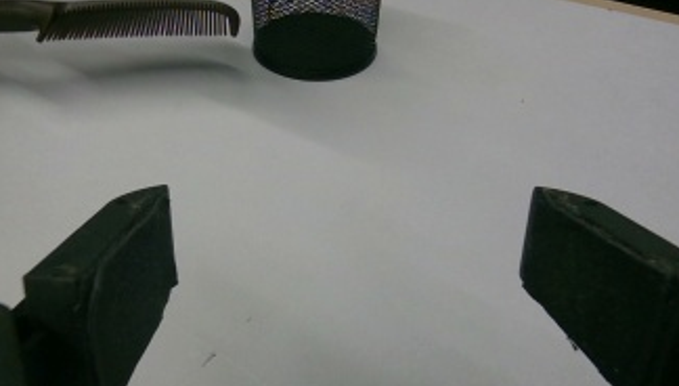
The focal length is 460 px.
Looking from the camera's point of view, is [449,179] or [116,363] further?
[449,179]

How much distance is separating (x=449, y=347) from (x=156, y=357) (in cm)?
10.3

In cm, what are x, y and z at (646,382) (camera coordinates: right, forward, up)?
(4.5, 7.1, -2.8)

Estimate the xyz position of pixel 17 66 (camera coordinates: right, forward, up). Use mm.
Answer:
(-204, 271, 81)

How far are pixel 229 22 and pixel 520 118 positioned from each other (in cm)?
18.0

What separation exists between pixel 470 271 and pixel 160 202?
0.140m

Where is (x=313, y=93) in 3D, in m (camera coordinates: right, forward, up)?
(-0.016, 0.270, 0.059)

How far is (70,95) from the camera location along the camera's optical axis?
0.254m

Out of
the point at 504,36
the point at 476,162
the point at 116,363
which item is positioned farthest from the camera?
the point at 504,36

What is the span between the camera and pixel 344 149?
23.6 cm

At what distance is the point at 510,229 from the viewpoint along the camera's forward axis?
207 mm

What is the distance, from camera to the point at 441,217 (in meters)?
0.209

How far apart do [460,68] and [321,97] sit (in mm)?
97

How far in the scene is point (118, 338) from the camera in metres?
0.068

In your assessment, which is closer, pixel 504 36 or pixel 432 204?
pixel 432 204

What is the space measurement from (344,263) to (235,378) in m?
0.061

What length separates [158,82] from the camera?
0.268m

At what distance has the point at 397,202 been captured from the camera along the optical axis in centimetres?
21.4

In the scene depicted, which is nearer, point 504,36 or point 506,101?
point 506,101

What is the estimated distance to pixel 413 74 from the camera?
11.47 inches

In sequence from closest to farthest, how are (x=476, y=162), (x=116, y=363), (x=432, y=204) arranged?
(x=116, y=363)
(x=432, y=204)
(x=476, y=162)

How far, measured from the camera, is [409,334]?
0.169 m

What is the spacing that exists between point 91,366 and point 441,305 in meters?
0.139
